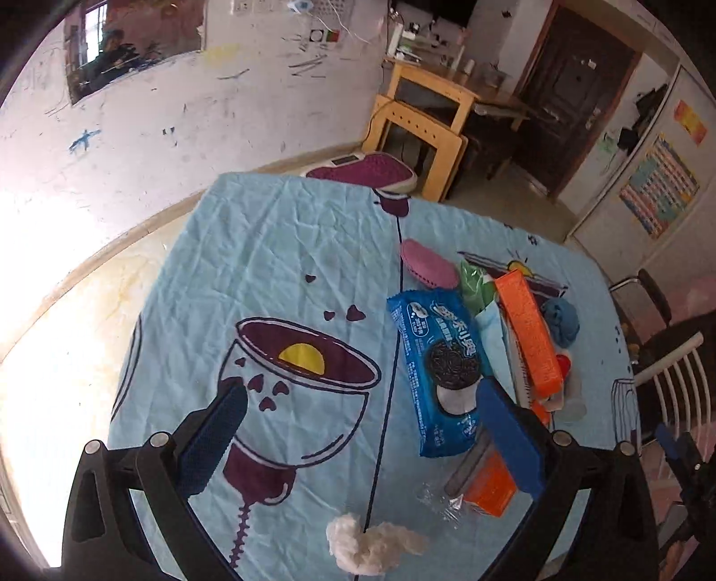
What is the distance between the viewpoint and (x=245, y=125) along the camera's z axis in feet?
3.42

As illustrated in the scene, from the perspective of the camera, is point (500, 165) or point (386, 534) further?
point (500, 165)

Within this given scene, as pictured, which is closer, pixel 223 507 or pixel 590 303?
pixel 223 507

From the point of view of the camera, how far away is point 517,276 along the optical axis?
0.581ft

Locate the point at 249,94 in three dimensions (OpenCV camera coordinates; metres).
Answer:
(-0.504, -0.967, 0.909)

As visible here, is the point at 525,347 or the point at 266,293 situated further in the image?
the point at 266,293

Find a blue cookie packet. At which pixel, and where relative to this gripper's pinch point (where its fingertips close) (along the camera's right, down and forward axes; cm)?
(441, 362), offset (5.2, 0.2, 3.6)

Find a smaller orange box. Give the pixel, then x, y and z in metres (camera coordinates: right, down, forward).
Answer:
[490, 487], at (0.085, 0.118, 0.134)

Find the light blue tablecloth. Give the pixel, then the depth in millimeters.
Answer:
(278, 250), 225 millimeters

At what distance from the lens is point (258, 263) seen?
0.704 feet

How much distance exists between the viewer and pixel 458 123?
44.64 inches

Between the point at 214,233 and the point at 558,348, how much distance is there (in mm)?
361

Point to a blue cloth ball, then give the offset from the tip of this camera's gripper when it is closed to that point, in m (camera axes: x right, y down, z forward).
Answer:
(559, 320), offset (0.200, -0.019, 0.092)

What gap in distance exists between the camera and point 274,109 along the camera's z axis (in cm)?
106.5

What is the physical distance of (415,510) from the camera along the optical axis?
0.460 ft

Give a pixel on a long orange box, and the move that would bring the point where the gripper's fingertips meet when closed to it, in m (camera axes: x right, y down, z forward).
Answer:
(528,330), offset (0.123, -0.016, 0.042)

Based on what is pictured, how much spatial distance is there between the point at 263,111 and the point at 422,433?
1.45m

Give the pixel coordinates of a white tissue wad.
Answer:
(371, 542)

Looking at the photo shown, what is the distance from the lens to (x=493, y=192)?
182.2 centimetres

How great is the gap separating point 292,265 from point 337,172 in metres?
1.30

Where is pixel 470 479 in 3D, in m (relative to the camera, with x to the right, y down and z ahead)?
(0.077, 0.121, 0.151)

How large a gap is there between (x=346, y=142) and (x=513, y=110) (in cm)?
118.0

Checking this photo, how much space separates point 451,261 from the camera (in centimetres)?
25.8
